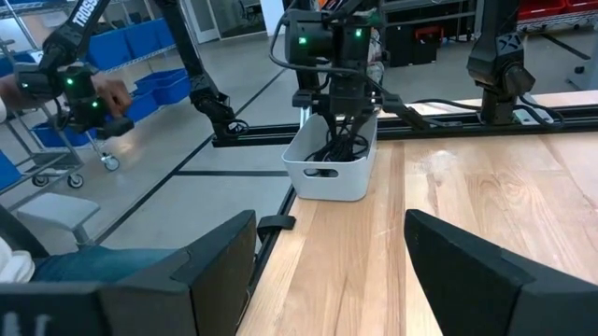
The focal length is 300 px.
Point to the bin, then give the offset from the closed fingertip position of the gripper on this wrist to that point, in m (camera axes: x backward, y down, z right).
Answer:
(333, 177), offset (-0.364, -0.005, 0.042)

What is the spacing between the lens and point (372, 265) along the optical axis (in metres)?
0.383

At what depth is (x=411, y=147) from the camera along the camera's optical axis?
0.594m

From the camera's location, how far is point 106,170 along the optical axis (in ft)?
9.014

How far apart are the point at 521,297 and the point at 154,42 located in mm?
3727

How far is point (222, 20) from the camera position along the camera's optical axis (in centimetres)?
553.2

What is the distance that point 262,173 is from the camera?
219.9 cm

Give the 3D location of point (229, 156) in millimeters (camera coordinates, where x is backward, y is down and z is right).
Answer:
(-2519, -106, -583)

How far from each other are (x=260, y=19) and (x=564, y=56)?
4588 millimetres

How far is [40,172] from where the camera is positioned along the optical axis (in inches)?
94.56

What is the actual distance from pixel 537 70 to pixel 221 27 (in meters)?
4.916

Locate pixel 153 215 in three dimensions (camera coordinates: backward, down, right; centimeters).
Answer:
(-200.3, 30.7, -97.0)

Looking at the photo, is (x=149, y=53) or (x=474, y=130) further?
(x=149, y=53)

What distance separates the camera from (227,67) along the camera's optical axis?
15.284 feet

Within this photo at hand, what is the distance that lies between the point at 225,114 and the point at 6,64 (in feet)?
8.060

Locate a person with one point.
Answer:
(56,261)

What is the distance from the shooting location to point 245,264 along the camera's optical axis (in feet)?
0.296

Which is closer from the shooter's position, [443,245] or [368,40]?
[443,245]
